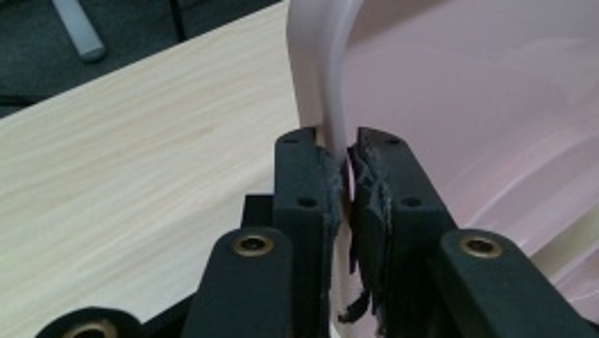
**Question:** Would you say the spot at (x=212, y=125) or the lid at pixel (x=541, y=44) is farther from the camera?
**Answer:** spot at (x=212, y=125)

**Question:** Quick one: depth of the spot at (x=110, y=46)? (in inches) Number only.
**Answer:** 55.1

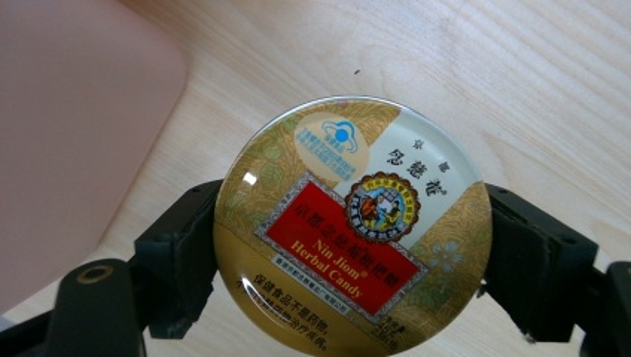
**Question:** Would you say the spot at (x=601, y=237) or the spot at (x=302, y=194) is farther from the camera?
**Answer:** spot at (x=601, y=237)

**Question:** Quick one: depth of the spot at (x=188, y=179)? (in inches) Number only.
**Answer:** 7.3

